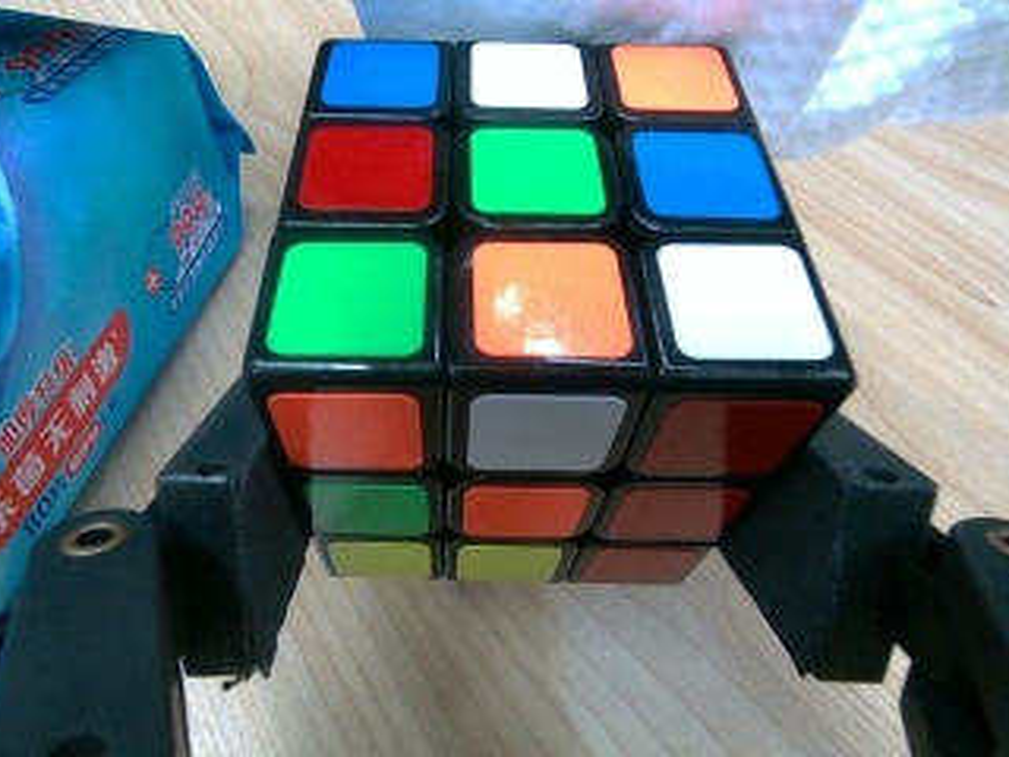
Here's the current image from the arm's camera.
(1) the scrambled puzzle cube how wide
Solution: The scrambled puzzle cube has a width of 2.0 inches.
(2) Compute the depth of the scrambled puzzle cube in camera coordinates.
Solution: The scrambled puzzle cube lies at roughly 2.5 inches from the camera.
